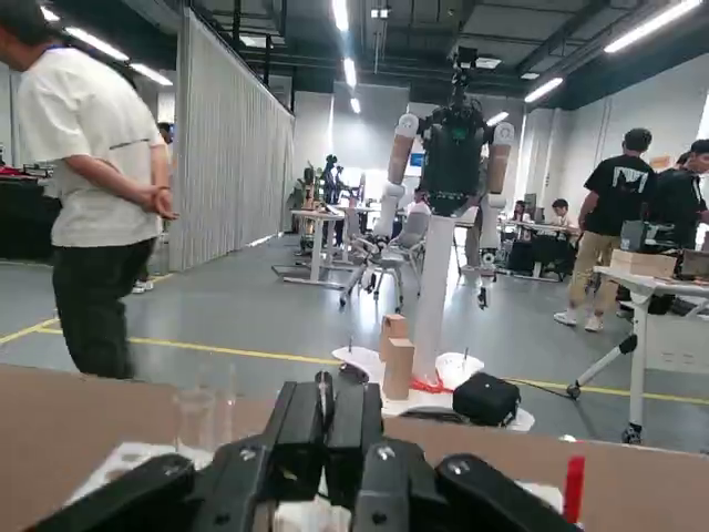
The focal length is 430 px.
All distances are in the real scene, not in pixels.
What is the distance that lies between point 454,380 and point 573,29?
538.1cm

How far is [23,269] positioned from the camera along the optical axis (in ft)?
12.782

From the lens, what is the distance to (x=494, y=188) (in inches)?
75.52

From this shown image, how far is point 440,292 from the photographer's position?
1.998m

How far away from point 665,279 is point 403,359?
1.236 meters

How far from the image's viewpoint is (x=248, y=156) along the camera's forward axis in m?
6.171

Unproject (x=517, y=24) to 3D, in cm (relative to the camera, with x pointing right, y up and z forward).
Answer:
(212.8, 326.9, 565.3)

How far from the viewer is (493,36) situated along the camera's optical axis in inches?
239.62

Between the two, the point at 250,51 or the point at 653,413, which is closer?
the point at 653,413

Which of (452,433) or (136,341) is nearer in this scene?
(452,433)

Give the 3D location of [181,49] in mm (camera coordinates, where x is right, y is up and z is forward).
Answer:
(-1705, 2135, 4100)

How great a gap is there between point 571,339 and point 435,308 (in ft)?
6.624

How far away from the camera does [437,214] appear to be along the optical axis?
6.336 ft

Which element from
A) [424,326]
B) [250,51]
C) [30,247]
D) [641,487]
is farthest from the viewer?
[250,51]

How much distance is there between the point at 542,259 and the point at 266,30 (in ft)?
18.117

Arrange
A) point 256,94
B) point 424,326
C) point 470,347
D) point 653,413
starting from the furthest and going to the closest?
point 256,94 → point 470,347 → point 653,413 → point 424,326

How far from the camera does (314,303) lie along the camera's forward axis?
3774 millimetres

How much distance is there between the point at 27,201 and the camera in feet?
13.394

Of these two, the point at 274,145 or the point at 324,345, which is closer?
the point at 324,345

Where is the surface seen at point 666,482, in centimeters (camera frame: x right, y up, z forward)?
(28.5, -19.6, 39.3)

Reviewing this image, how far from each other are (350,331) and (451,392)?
1.236 m

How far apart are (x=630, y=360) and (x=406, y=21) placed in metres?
5.283

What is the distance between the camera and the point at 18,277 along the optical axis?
362.9cm
